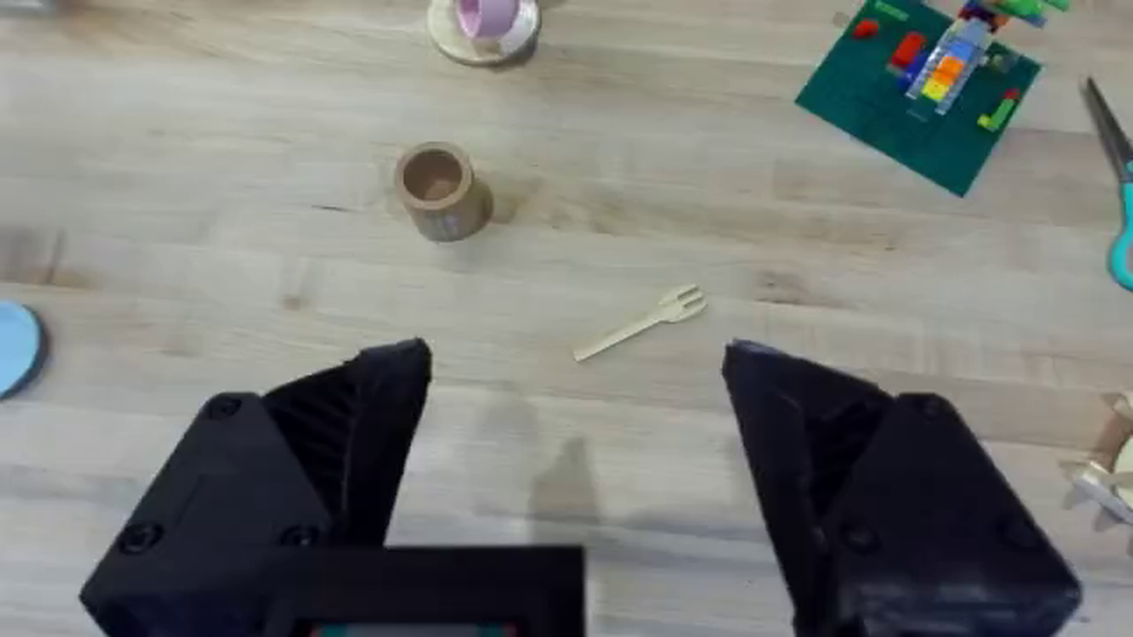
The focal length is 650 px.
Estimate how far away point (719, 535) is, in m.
0.45
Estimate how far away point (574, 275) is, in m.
0.51
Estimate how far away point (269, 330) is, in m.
0.50
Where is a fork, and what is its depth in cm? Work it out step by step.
Location: (682, 303)
Edges: (574, 357), (702, 293)
Size in pixels = sqrt((702 - 574)^2 + (357 - 293)^2) = 143 px
Actual size: about 11.2 cm
Distance from the camera = focal length * actual size / size in pixels = 650 * 11.2 / 143 = 50.9 cm
